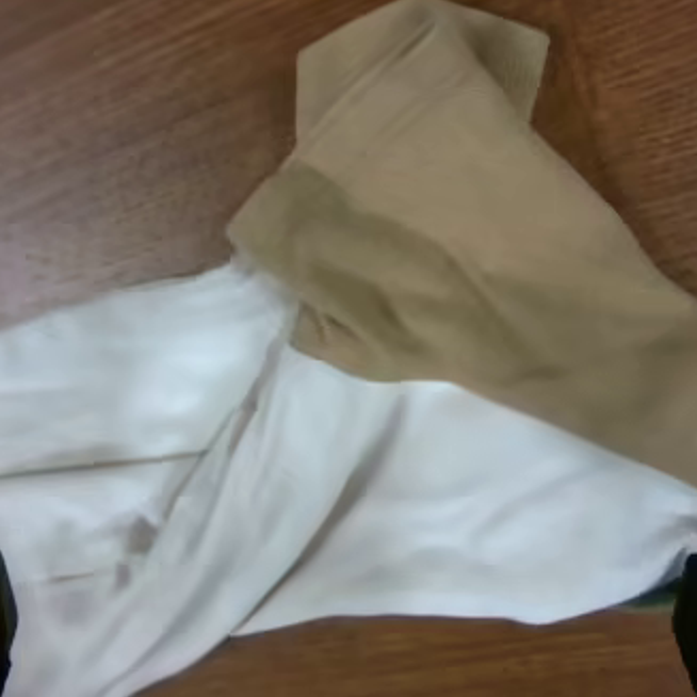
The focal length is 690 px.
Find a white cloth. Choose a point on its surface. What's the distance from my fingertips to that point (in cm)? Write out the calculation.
Where the fingertips would meet: at (358, 587), depth ~ 9.5 cm
White cloth: at (218, 491), depth ~ 20.7 cm
Forward = object depth - fingertip depth = 20.7 - 9.5 = 11.2 cm
Right of the fingertips ~ -4.2 cm
Down from the fingertips ~ 1.3 cm
Total distance = sqrt(forward**2 + right**2 + down**2) = sqrt(11.2**2 + (-4.2)**2 + 1.3**2) = 12.0 cm
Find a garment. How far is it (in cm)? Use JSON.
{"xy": [320, 431], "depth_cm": 20.0}
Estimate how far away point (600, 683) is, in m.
0.200
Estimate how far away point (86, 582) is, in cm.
22.4
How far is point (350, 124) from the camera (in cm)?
18.7
